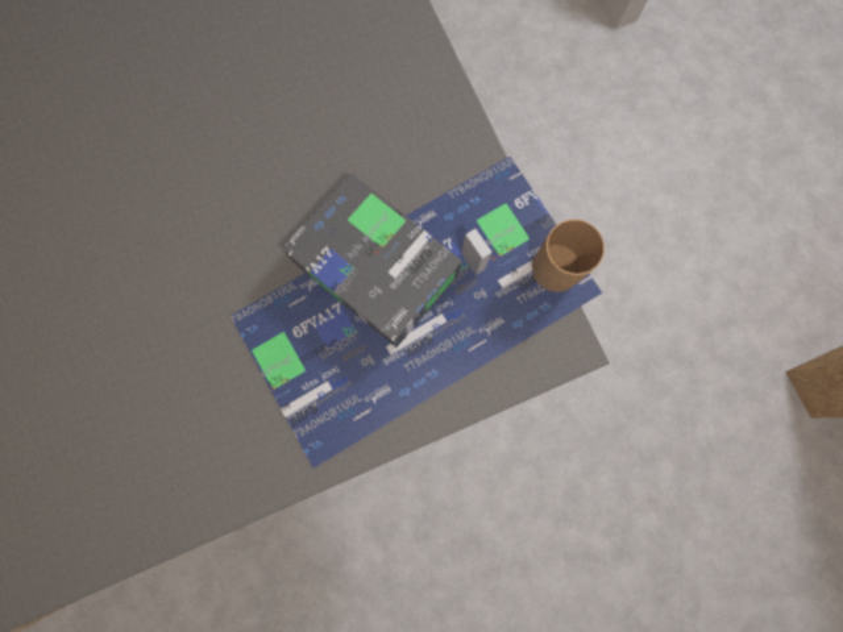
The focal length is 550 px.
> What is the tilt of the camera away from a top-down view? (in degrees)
10
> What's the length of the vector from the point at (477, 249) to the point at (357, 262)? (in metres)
0.153
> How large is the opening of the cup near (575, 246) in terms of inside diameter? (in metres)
0.068
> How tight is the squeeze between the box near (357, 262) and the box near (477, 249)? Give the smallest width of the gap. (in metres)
0.019
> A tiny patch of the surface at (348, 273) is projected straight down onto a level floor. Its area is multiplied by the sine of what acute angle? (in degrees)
90
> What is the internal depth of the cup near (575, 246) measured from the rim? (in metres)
0.096
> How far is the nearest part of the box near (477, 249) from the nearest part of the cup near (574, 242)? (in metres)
0.065
